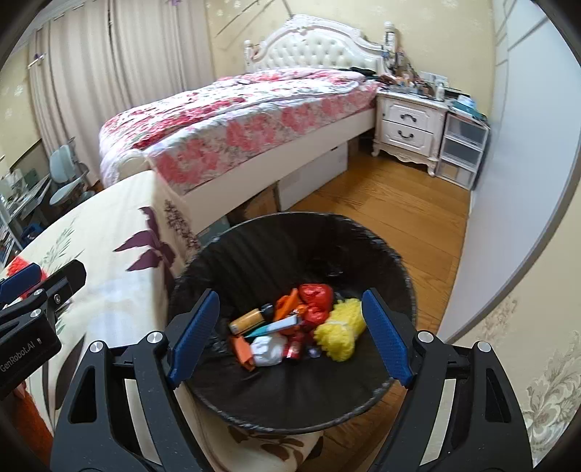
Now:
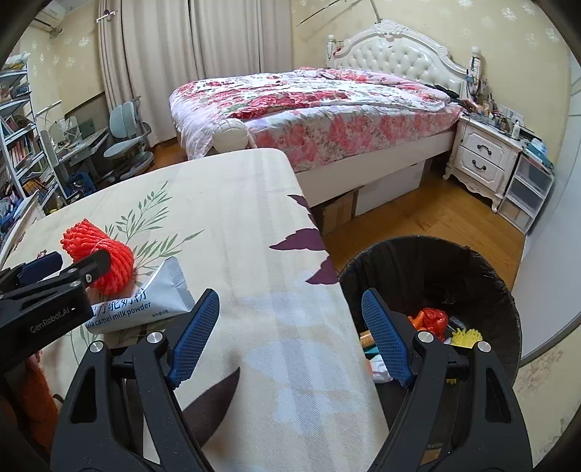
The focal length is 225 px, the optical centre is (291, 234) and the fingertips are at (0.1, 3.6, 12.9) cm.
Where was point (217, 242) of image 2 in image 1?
[89, 255]
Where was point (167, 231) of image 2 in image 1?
[68, 255]
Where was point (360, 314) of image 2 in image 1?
[230, 298]
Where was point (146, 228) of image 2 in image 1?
[58, 256]
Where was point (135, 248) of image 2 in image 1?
[51, 272]
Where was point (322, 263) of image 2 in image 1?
[142, 254]
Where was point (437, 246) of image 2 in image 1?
[297, 220]
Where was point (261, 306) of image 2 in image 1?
[100, 291]
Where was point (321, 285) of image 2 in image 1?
[135, 271]
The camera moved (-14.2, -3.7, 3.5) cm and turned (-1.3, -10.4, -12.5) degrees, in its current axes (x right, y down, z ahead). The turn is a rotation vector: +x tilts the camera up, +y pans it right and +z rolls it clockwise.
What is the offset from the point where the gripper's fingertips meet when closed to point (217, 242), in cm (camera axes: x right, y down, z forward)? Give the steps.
In image 1: (89, 255)
Lens distortion: too large to triangulate
Estimated depth ≈ 19.6 cm
Right of the camera ≈ -6.7 cm
Down from the camera ≈ 0.7 cm
From the fingertips = (right, down, depth) − fingertips = (-6.7, 0.7, 19.6) − (0.1, 3.6, 12.9) = (-6.8, -2.9, 6.7) cm
Between the fingers? no
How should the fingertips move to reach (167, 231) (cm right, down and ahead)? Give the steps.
In image 1: (68, 255)
Lens distortion: too large to triangulate
Estimated depth ≈ 20.9 cm
Right of the camera ≈ -12.9 cm
Down from the camera ≈ -0.3 cm
From the fingertips = (right, down, depth) − fingertips = (-12.9, -0.3, 20.9) − (0.1, 3.6, 12.9) = (-13.0, -3.9, 8.0) cm
Between the fingers? no
